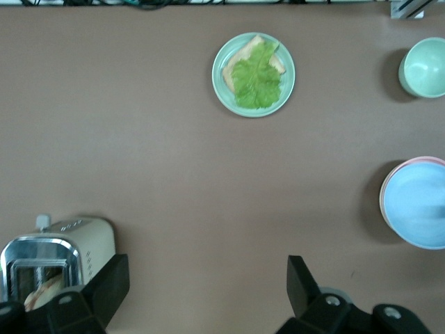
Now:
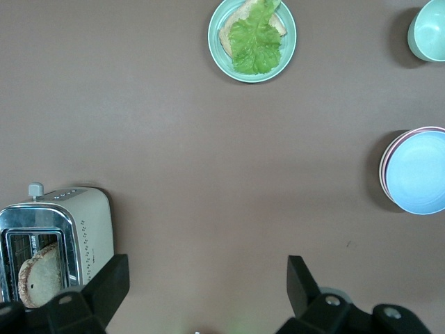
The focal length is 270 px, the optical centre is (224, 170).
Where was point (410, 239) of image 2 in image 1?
[414, 268]
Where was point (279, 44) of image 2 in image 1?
[279, 82]
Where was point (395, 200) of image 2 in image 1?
[396, 229]
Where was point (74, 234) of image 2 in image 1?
[80, 266]
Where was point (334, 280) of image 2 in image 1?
hidden
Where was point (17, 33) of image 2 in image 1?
[35, 72]
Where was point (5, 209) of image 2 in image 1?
[12, 240]
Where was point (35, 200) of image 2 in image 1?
[42, 231]
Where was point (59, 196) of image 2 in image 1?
[65, 227]
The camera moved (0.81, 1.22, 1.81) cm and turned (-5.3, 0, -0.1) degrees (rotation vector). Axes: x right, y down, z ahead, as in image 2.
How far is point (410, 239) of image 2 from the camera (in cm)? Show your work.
Same point in image 1: (414, 268)
Lens distortion: small
With the camera's turn undone = (414, 268) rotated by (5.3, 0, 0.1) degrees = (408, 241)
Parallax in x = 408 - 410 = -2 px, too small to triangulate
Depth by eye ≈ 69.4 cm
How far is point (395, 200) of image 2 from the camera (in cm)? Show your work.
Same point in image 1: (396, 229)
Lens distortion: small
With the camera's turn undone = (396, 229) rotated by (5.3, 0, 0.1) degrees = (393, 204)
Parallax in y = 204 - 200 = 4 px, too small to triangulate
Depth by eye ≈ 64.6 cm
